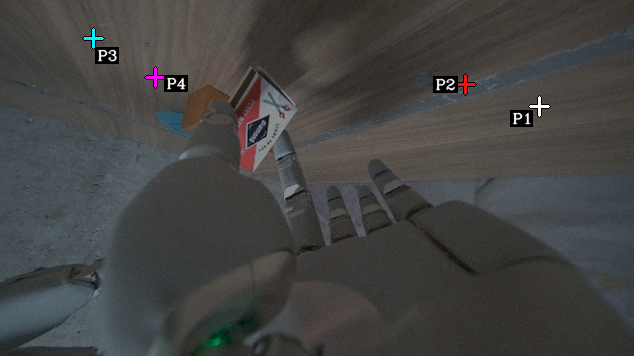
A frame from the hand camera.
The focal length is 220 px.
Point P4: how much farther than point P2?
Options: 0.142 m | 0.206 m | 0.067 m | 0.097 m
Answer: 0.067 m
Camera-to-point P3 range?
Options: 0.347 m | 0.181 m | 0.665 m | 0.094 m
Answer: 0.181 m
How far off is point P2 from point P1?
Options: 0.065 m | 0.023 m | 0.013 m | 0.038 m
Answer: 0.065 m
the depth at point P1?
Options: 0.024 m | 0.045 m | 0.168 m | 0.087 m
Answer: 0.168 m
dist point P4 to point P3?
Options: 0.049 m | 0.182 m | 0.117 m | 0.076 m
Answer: 0.049 m
